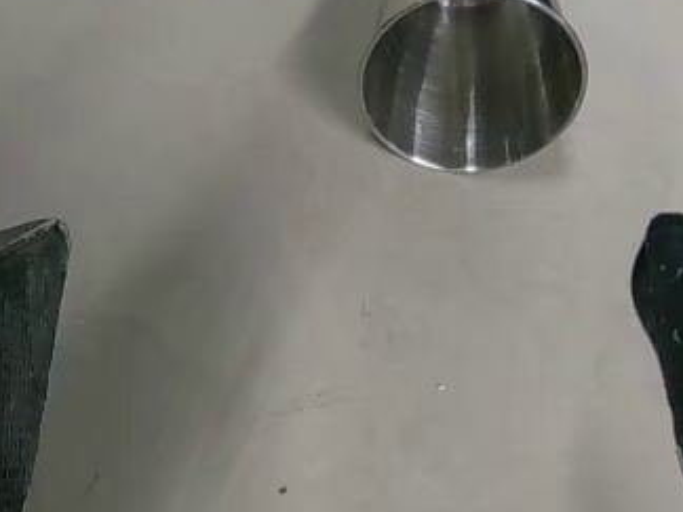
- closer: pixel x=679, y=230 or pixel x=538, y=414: pixel x=679, y=230
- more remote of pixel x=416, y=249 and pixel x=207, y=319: pixel x=416, y=249
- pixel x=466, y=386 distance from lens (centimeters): 19.3
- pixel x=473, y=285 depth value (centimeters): 21.3
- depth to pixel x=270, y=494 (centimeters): 16.6
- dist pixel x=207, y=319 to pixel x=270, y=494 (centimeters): 4.1
